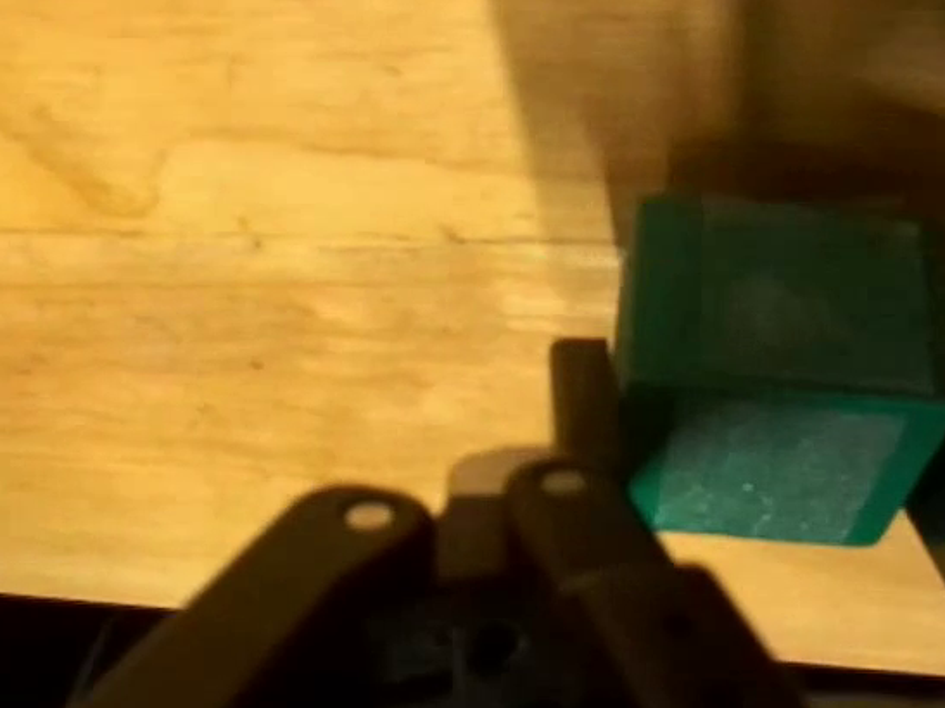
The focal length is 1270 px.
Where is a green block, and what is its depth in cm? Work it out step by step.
Pixel: (786, 294)
Edges: (770, 539), (801, 204)
Apparent span = √((801 - 770)² + (539 - 204)²) = 336 px
True span ≈ 4.3 cm
Distance from the camera = focal length · true span / apparent span = 1270 · 4.3 / 336 = 16.3 cm
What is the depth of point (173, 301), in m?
0.220
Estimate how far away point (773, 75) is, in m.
0.160
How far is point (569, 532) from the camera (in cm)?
11.6
